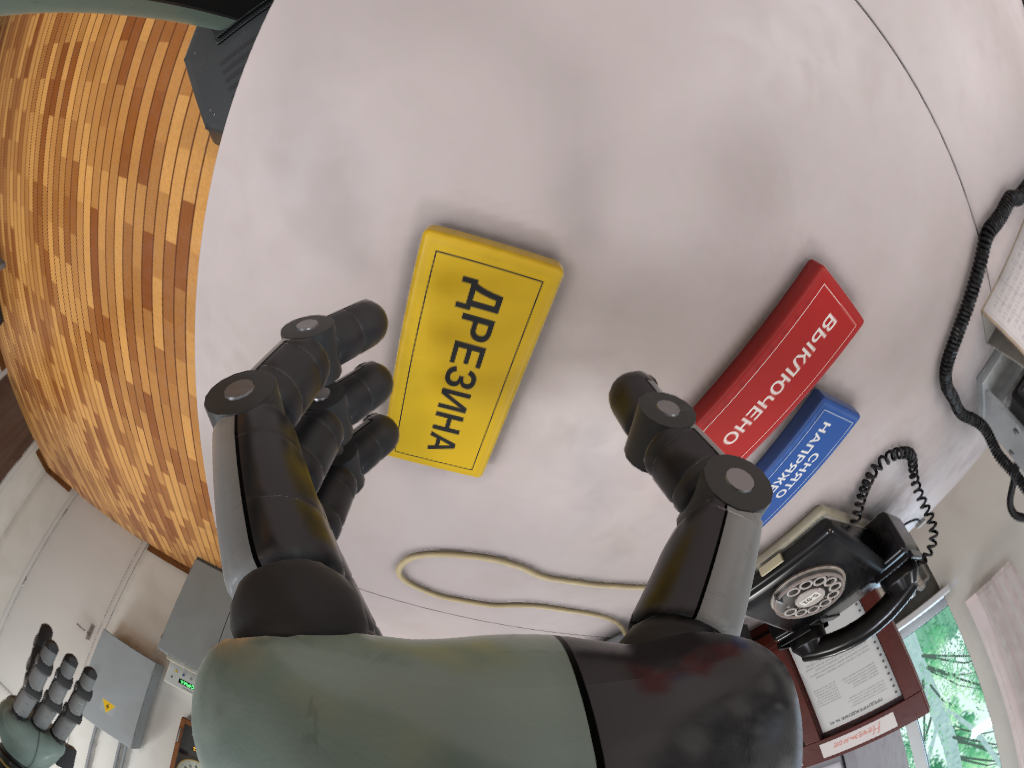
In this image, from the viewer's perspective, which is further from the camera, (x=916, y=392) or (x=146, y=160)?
(x=146, y=160)

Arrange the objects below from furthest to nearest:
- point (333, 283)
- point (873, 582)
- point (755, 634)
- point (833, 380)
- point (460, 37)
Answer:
point (755, 634) → point (873, 582) → point (833, 380) → point (333, 283) → point (460, 37)

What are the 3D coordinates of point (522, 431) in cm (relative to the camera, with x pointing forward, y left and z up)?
(21.7, -0.6, -2.7)

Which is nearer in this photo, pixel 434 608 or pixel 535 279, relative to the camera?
pixel 535 279

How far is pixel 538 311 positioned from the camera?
0.528 feet

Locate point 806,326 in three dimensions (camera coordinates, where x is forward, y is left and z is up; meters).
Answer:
(0.161, -0.155, 0.030)

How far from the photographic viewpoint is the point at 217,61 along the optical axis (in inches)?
15.18

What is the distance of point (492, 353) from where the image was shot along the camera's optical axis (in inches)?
6.78

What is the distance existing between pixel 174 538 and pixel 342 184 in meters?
3.144

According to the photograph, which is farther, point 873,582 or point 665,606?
point 873,582

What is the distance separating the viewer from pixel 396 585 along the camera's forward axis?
1.102 feet

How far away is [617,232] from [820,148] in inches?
4.73

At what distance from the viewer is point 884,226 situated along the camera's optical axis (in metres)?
0.136

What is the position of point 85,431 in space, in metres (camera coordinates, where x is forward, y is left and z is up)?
(1.304, 2.596, -0.289)

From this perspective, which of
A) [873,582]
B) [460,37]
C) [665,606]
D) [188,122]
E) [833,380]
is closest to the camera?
[665,606]

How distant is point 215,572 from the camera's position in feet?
6.450

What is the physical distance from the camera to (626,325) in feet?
0.590

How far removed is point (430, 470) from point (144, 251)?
1378 mm

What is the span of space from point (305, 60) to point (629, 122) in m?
0.139

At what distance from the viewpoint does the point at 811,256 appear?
0.153 metres

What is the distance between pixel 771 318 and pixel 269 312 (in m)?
0.263

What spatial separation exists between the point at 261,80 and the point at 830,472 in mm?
466

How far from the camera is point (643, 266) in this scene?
16.3 cm
